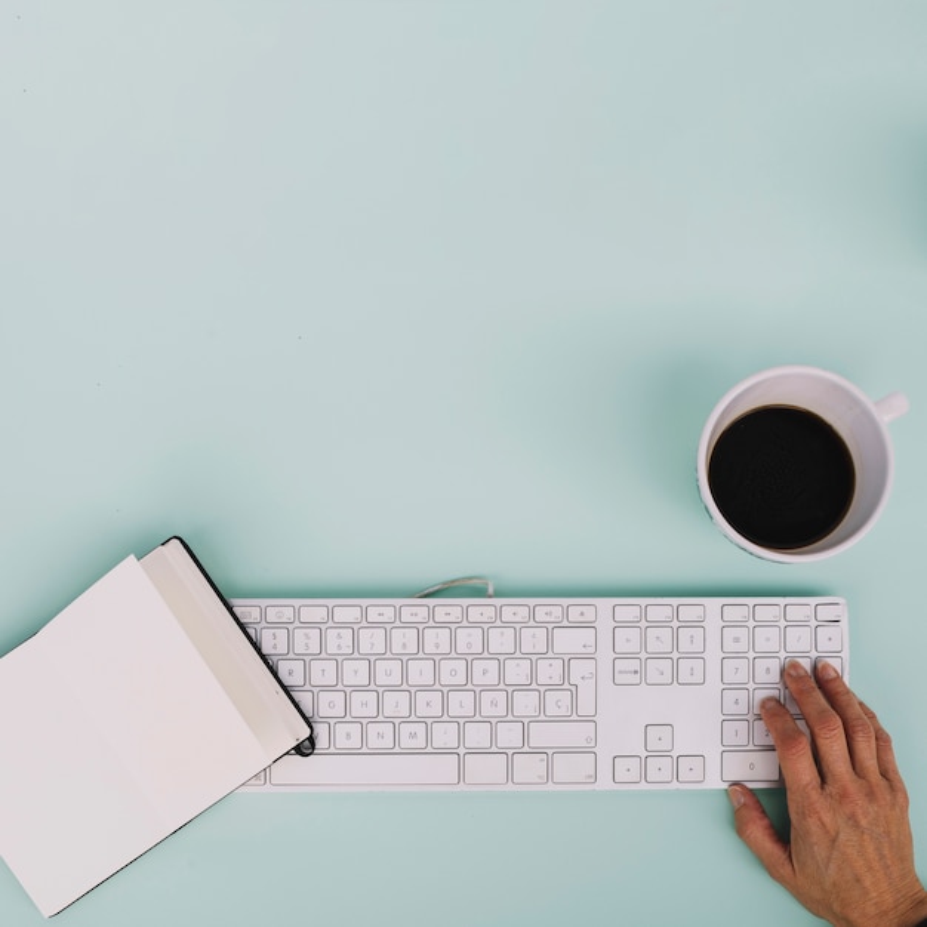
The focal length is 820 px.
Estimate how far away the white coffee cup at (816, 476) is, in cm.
61.9
